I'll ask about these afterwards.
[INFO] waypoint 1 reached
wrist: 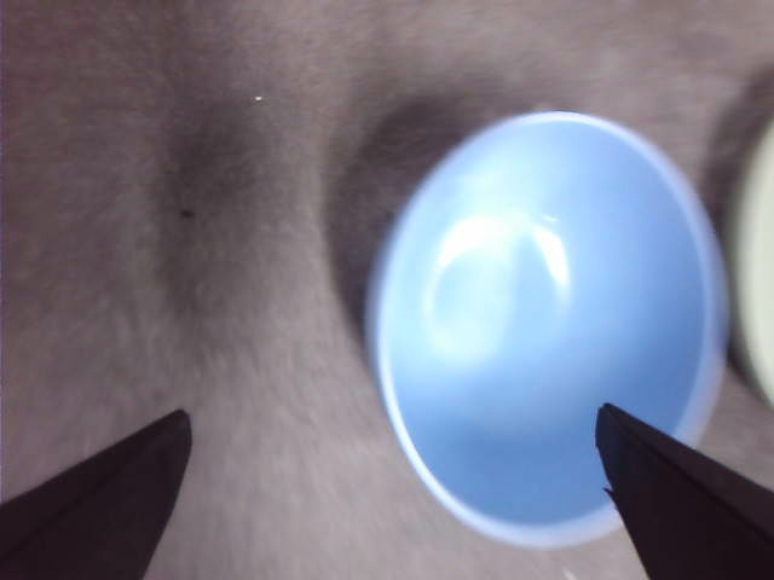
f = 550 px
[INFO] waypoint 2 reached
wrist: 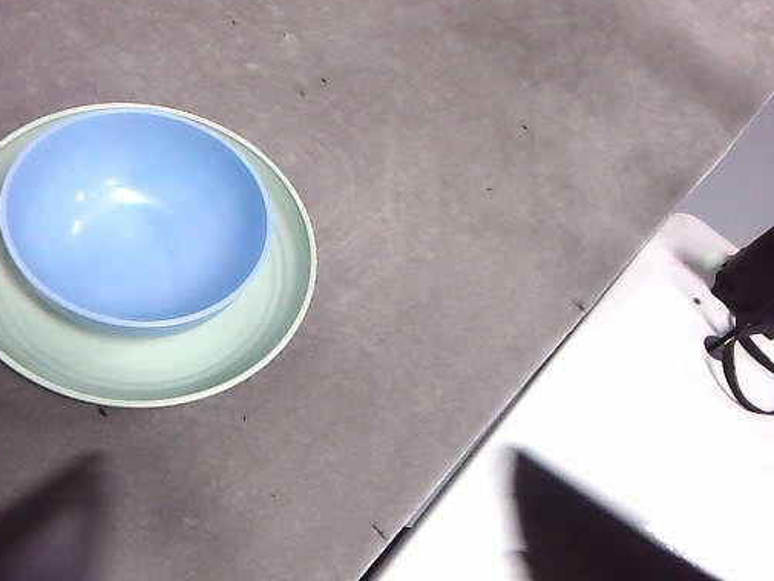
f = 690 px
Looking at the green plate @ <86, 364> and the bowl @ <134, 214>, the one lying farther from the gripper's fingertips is the bowl.
